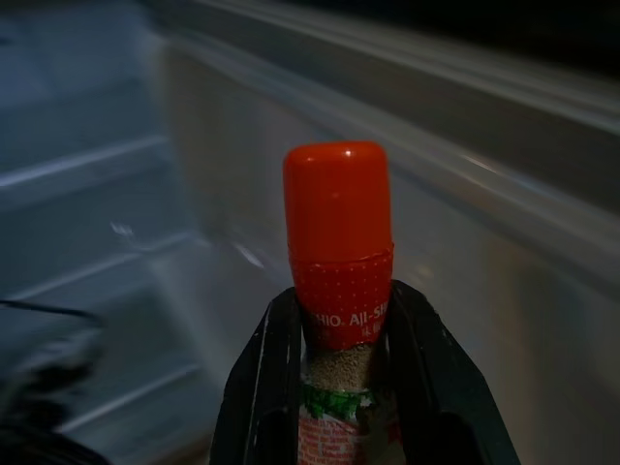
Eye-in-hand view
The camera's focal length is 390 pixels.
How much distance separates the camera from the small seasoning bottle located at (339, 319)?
roughly 0.083 m
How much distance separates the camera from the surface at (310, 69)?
roughly 0.172 m
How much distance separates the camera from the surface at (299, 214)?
roughly 0.081 m
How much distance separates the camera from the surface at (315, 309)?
roughly 0.085 m
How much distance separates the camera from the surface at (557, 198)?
roughly 0.107 m
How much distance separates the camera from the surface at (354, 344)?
roughly 0.084 m
